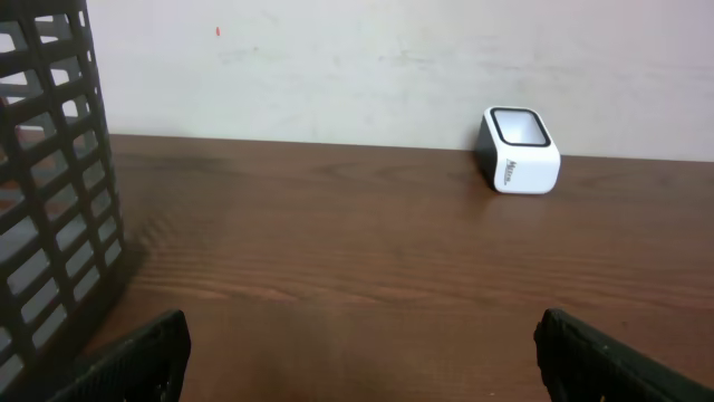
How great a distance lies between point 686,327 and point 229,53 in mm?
632

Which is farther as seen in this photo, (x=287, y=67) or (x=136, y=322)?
(x=287, y=67)

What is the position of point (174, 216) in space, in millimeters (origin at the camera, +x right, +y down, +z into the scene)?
(-213, 16, 415)

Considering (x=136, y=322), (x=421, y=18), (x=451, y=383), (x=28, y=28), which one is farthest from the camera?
(x=421, y=18)

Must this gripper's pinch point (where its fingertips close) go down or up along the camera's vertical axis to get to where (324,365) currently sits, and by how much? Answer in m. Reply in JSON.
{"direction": "down", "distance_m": 0.088}

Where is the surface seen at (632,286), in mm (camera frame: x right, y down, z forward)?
(272, 84, 357)

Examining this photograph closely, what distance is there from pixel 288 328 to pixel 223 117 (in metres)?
0.419

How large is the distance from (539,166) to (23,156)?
50.7 cm

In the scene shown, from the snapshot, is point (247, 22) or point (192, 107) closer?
point (247, 22)

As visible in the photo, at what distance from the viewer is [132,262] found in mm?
348

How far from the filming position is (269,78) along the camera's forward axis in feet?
1.844

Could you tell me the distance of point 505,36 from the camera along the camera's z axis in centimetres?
53.3

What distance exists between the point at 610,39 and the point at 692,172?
27.3cm

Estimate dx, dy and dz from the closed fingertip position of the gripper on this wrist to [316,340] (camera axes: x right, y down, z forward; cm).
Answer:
(-3.4, 7.6, 19.2)

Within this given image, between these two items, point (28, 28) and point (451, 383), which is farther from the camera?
point (451, 383)

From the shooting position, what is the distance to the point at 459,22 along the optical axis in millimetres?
523

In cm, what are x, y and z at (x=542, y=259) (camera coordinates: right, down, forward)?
(19.6, 6.2, 38.6)

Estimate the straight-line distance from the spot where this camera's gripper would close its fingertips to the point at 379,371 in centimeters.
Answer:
19.5

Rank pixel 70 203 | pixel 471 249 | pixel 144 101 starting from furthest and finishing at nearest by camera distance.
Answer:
pixel 144 101 > pixel 471 249 > pixel 70 203

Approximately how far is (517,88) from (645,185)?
0.804 ft

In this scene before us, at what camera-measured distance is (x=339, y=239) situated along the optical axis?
15.63 inches

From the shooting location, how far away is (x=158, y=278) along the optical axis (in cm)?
33.2

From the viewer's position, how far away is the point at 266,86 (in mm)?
568

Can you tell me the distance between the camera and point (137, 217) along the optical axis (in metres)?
0.410

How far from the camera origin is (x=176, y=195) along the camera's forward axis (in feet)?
1.482

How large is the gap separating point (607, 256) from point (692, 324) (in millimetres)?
94

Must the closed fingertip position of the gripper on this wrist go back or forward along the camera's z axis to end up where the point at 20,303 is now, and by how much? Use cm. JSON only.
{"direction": "forward", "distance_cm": 9.5}
